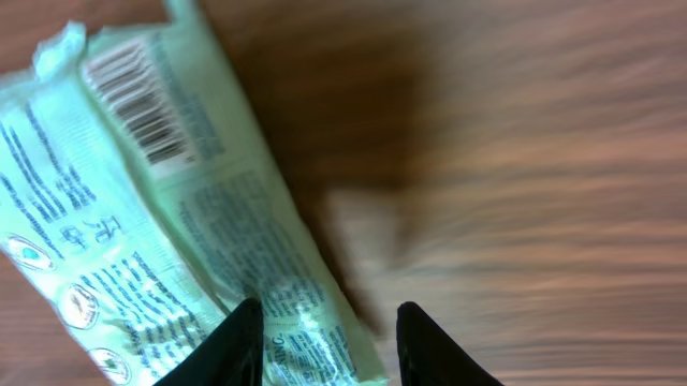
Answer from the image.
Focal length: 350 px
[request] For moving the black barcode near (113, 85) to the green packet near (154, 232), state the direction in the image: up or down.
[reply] down
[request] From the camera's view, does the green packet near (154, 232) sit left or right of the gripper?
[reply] left
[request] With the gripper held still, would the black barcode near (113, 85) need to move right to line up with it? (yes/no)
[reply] yes
